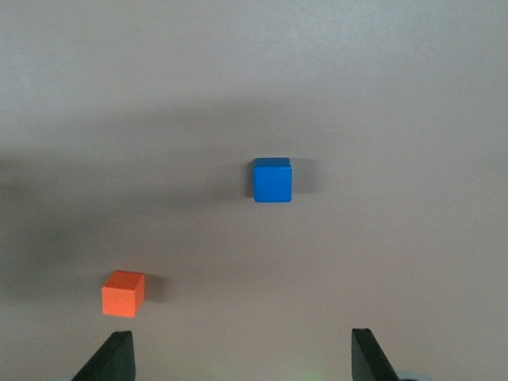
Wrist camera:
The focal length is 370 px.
tool-frame move to the blue block at 272,170 - Right 2 centimetres; up 6 centimetres; forward 33 centimetres.
lens-to-orange cube at 123,292 distance - 56 centimetres.
